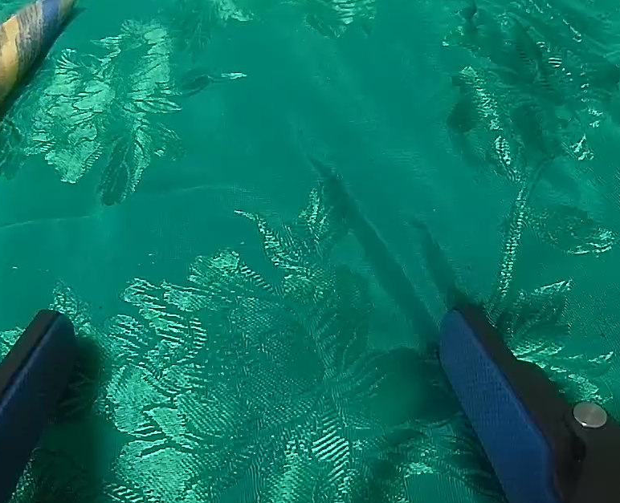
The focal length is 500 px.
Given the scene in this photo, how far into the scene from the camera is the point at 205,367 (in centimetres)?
10.7

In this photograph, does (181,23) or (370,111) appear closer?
(370,111)

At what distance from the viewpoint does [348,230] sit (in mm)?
125

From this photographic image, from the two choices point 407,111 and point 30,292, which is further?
point 407,111

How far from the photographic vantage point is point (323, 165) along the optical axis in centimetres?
14.0

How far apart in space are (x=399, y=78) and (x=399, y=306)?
3.29 inches

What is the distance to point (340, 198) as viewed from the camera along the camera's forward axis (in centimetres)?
13.2

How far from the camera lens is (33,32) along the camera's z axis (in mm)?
243

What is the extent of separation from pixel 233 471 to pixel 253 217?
6.7 cm

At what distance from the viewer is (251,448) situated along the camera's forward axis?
95mm

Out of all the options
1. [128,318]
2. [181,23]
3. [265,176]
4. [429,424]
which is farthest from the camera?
[181,23]

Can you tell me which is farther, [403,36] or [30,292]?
[403,36]

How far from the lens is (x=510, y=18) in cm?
16.0

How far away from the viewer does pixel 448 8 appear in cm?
17.1

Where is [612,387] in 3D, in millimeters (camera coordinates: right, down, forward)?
(63, 30, 87)

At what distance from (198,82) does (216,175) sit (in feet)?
0.19

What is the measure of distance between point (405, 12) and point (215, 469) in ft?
0.56

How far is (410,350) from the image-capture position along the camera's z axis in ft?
0.34

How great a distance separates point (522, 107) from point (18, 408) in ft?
0.49

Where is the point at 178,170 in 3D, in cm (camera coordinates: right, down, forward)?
(-4.1, -2.5, 14.9)

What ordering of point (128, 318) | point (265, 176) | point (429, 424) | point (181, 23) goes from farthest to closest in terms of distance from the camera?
point (181, 23) → point (265, 176) → point (128, 318) → point (429, 424)

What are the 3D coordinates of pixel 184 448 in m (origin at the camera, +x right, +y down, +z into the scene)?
(-0.025, 0.042, 0.096)

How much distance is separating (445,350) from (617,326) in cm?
4.1
